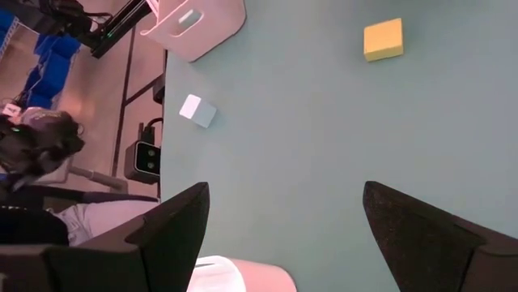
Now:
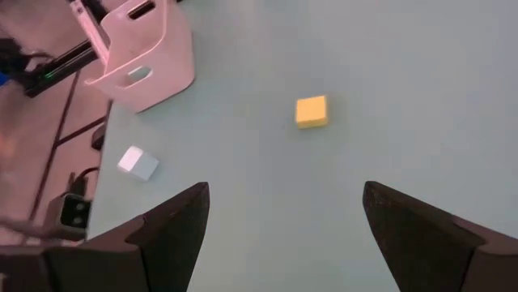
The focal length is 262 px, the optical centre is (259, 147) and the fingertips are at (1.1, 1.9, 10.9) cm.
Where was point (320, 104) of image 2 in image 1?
[396, 29]
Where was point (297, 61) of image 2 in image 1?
out of view
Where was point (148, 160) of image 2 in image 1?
[206, 108]
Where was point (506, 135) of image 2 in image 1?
out of view
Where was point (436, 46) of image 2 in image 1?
out of view
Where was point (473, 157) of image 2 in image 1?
out of view
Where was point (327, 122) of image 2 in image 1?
[402, 50]
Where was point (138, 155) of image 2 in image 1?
[197, 103]
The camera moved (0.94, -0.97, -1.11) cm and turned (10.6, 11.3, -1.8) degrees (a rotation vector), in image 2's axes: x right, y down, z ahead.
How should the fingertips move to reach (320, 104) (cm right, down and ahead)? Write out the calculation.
Same point in image 1: (396, 29)
Lens distortion: small, but the shift is too small to rely on once the turn is undone
Depth ≈ 26.6 cm
Right of the camera = (x − centre x) × depth / focal length = (320 − 259) × 26.6 / 262 = 6.2 cm
Down from the camera = (y − centre y) × depth / focal length = (104 − 147) × 26.6 / 262 = -4.4 cm
From the fingertips = (right, down, depth) − fingertips = (6.2, -4.4, 26.6) − (1.1, 1.9, 10.9) = (5.1, -6.3, 15.7) cm
Between the fingers? no
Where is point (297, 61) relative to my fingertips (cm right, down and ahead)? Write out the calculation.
Same point in image 1: out of view, so can't triangulate
Depth ≈ 32.8 cm
Right of the camera = (x − centre x) × depth / focal length = (297 − 259) × 32.8 / 262 = 4.8 cm
Down from the camera = (y − centre y) × depth / focal length = (61 − 147) × 32.8 / 262 = -10.8 cm
From the fingertips = (right, down, depth) − fingertips = (4.8, -10.8, 32.8) − (1.1, 1.9, 10.9) = (3.7, -12.7, 21.9) cm
Between the fingers? no
